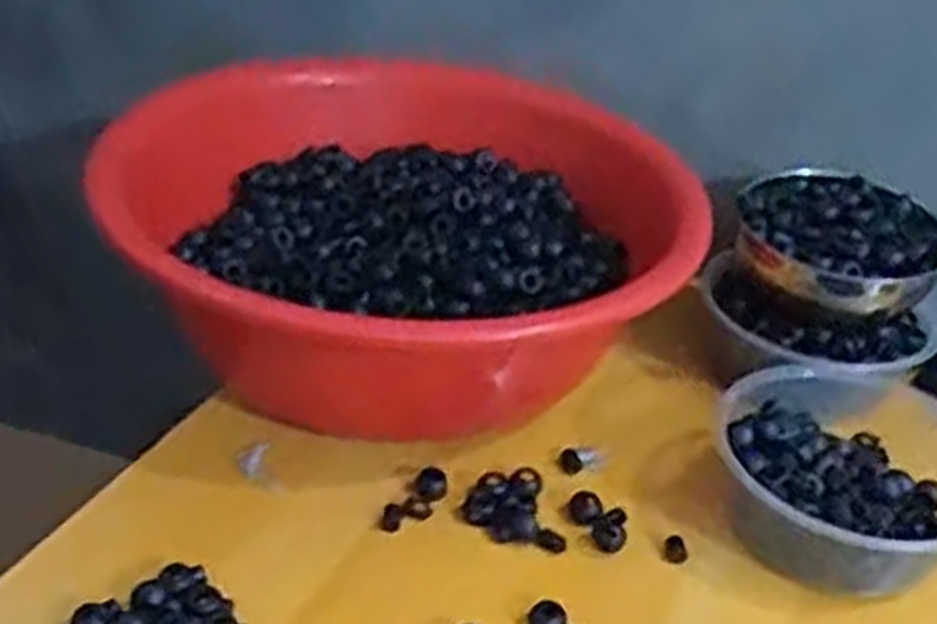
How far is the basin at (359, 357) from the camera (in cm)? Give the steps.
Edges: (89, 208), (713, 212)
Physical size: about 38.3 cm
Size in the image = sqrt((713 - 89)^2 + (212 - 208)^2) = 624 px
Focal length: about 1160 px
Distance = focal length * physical size / size in the image = 1160 * 38.3 / 624 = 71.2 cm
